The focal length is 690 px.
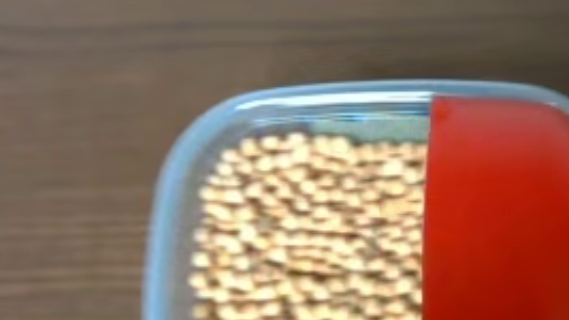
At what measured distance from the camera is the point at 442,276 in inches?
3.88

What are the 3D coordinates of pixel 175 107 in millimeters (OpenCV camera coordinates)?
(-50, -24, 348)

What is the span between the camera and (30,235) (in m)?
0.346

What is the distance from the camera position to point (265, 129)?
259 millimetres

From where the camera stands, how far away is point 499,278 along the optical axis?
0.098 metres

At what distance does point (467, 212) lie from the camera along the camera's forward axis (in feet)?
0.333

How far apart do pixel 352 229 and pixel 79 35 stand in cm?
19.7

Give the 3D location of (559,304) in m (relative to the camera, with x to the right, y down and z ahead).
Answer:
(0.041, 0.021, 0.097)

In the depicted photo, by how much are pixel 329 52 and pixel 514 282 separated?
24.9 centimetres

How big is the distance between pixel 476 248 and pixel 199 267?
6.50 inches

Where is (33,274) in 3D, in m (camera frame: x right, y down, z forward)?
(-0.113, 0.053, 0.339)

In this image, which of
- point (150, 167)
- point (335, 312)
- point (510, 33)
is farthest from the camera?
point (150, 167)

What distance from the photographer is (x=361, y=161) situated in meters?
0.257

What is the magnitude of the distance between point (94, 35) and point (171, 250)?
0.168 m

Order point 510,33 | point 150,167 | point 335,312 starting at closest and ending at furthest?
point 335,312 < point 510,33 < point 150,167

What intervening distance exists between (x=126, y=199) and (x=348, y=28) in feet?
0.431

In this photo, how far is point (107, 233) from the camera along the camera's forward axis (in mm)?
336

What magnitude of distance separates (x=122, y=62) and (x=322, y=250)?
0.166m

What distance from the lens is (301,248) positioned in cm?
25.2

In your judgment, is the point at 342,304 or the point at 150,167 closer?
the point at 342,304

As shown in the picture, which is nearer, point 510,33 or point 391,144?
point 391,144

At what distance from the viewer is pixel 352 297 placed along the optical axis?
0.247m

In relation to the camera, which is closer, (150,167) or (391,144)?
(391,144)
